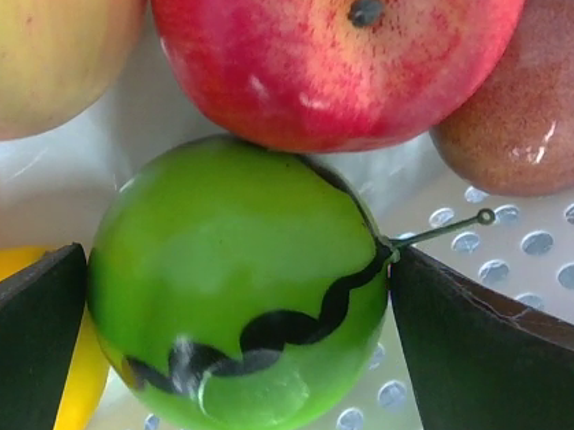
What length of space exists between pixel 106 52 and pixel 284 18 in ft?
0.121

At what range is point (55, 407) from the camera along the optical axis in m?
0.125

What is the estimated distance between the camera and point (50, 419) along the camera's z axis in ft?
0.396

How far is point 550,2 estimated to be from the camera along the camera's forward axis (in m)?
0.131

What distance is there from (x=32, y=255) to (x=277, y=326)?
84 millimetres

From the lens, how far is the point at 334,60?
103 mm

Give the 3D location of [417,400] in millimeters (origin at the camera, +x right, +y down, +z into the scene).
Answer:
(31, 44, 132)

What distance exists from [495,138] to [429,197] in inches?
2.36

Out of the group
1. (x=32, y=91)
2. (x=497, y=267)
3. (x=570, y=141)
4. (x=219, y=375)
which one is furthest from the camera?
(x=497, y=267)

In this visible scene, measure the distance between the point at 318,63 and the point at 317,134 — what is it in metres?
0.017

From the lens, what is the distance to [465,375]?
0.343 ft

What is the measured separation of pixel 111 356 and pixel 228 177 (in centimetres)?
5.3

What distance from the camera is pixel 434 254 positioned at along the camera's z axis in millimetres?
181

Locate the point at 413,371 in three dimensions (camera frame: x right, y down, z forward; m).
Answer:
(0.030, 0.038, 0.134)

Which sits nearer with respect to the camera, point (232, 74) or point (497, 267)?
point (232, 74)

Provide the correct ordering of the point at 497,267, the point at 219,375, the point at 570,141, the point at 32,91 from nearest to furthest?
the point at 32,91 → the point at 219,375 → the point at 570,141 → the point at 497,267

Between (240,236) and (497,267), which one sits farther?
(497,267)

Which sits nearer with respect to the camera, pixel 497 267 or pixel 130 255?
pixel 130 255

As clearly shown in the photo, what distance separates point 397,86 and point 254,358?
6.4 cm

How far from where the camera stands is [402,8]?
10.1 cm

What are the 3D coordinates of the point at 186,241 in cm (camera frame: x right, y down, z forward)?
(-2.2, 0.6, 11.9)

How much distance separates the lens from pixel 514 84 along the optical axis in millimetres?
134

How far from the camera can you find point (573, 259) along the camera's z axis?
0.500 ft
